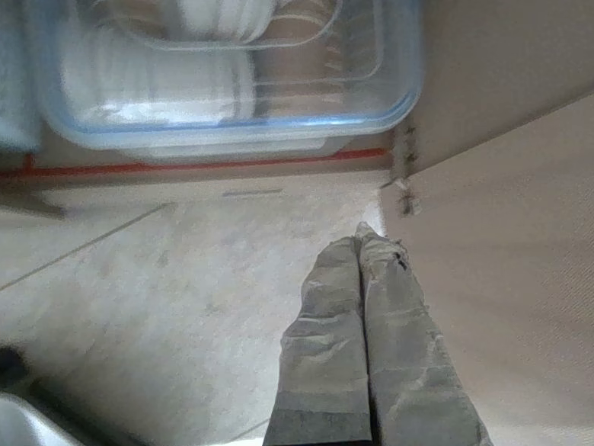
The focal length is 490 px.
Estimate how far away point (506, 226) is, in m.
0.34
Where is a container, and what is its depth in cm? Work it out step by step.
Location: (320, 85)
Endpoints: (36, 80), (421, 80)
Size in pixels = 421 - 36 = 385 px
True size: about 30.7 cm
Depth = focal length * true size / size in pixels = 490 * 30.7 / 385 = 39.1 cm
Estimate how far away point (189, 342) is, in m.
0.69
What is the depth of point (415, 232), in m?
0.54
